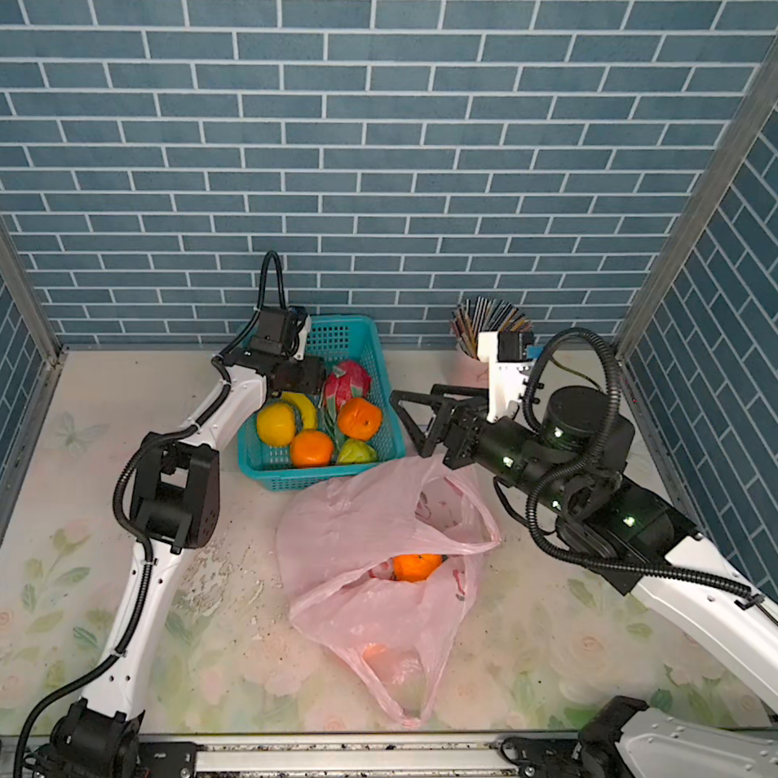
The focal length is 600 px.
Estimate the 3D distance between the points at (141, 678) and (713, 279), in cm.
105.7
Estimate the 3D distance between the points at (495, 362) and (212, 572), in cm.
56.2
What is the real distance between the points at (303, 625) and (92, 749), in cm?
27.3
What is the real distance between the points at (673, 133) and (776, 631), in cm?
79.1
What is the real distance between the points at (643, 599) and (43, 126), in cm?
99.2
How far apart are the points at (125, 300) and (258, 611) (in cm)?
65.5
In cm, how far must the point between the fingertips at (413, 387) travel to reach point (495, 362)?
10.8
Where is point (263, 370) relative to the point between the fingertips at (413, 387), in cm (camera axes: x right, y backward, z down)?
-18.2, -17.1, -2.8
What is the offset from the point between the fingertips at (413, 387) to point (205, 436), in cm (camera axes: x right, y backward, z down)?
-24.2, -4.7, 5.8
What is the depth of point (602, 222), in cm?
104.9
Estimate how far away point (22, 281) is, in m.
1.105
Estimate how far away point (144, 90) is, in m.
0.877
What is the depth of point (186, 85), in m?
0.870
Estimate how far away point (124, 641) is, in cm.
67.4
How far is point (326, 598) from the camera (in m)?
0.770
